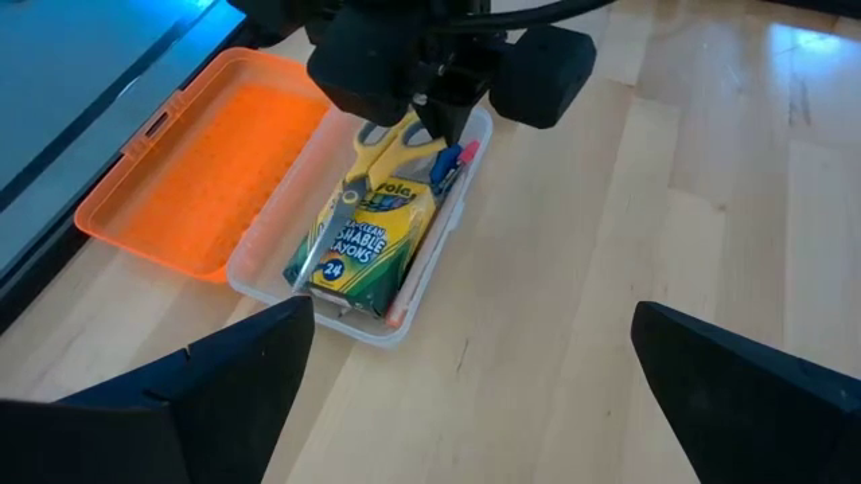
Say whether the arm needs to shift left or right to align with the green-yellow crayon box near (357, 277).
left

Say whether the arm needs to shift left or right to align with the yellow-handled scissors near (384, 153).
left

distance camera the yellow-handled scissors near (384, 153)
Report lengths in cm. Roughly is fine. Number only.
32

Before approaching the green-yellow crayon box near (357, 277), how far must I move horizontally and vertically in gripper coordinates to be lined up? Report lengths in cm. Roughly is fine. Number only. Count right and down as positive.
-6, 7

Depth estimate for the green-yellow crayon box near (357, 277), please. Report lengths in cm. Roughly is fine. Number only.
30

